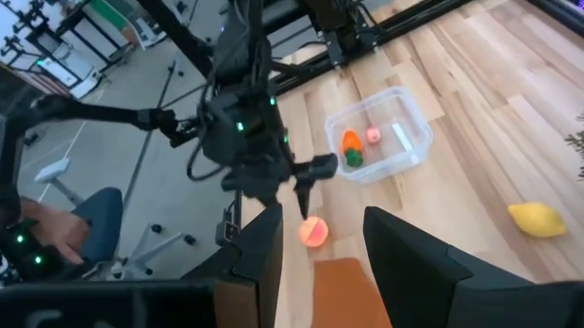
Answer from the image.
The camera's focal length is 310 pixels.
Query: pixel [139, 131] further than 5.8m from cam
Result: No
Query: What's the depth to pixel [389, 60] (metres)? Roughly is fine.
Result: 0.75m
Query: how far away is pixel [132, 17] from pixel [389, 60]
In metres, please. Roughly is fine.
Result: 3.55m
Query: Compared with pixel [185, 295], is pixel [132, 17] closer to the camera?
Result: No
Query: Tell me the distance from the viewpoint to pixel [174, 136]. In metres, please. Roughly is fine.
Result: 0.99m
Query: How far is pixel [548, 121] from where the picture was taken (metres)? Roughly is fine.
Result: 0.49m
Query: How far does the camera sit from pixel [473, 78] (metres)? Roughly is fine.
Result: 0.61m
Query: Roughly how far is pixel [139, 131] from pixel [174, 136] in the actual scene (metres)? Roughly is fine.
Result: 2.72m
